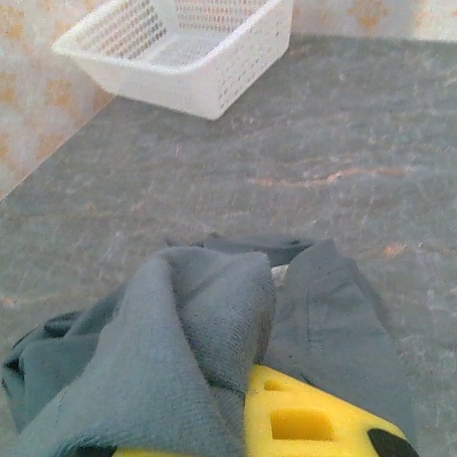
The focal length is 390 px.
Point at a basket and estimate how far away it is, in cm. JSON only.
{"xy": [185, 55], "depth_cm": 69.9}
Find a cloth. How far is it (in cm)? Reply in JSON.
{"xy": [145, 371], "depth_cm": 6.5}
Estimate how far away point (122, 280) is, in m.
0.423
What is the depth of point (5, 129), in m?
0.638
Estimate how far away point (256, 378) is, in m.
0.083
